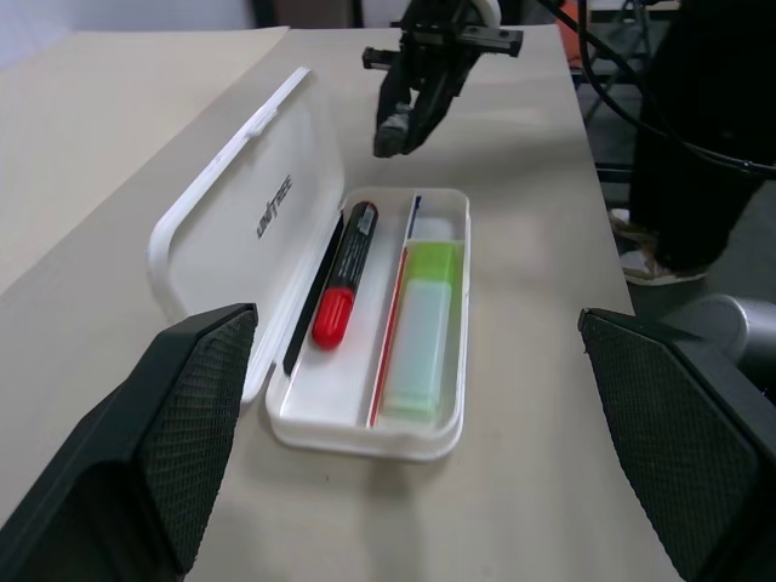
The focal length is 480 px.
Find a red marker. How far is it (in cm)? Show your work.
Location: (337, 300)
Endpoints: (331, 271), (360, 280)
Span in pixels = √((360 − 331)² + (280 − 271)²) = 30 px
Actual span ≈ 1.7 cm
Depth = focal length × actual span ÷ span in pixels = 480 × 1.7 ÷ 30 = 27.2 cm
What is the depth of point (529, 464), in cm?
20.2
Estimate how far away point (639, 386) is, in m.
0.080
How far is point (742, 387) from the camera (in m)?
0.065
